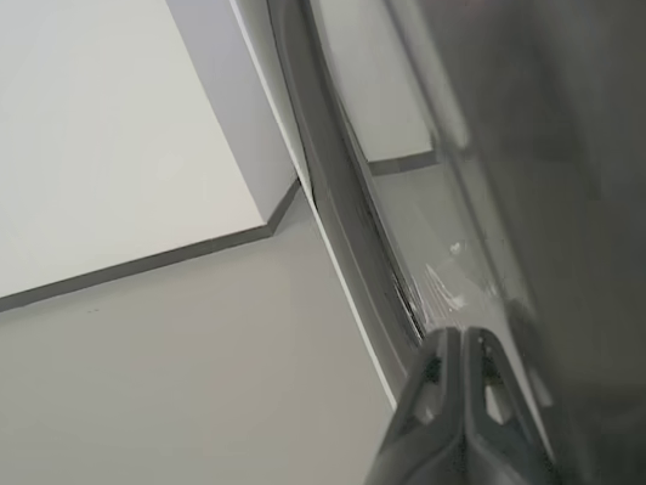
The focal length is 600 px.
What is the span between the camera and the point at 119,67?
1.676 metres

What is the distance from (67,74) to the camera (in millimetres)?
1661

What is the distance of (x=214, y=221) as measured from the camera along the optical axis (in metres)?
1.710

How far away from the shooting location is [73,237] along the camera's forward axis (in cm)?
164.2

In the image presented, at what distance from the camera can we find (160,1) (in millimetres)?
1587

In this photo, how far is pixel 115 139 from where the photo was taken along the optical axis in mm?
1740

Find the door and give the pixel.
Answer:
(639, 175)
